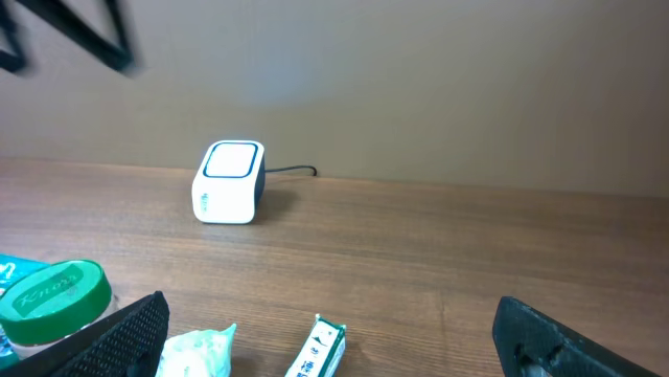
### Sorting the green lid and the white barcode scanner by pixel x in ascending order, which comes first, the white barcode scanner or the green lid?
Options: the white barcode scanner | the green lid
the green lid

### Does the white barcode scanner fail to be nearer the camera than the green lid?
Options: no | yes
yes

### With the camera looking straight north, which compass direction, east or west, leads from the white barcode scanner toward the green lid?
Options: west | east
west

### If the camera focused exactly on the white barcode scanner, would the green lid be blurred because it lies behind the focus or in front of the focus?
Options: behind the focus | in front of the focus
in front of the focus

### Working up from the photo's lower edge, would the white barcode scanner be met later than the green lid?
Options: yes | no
yes

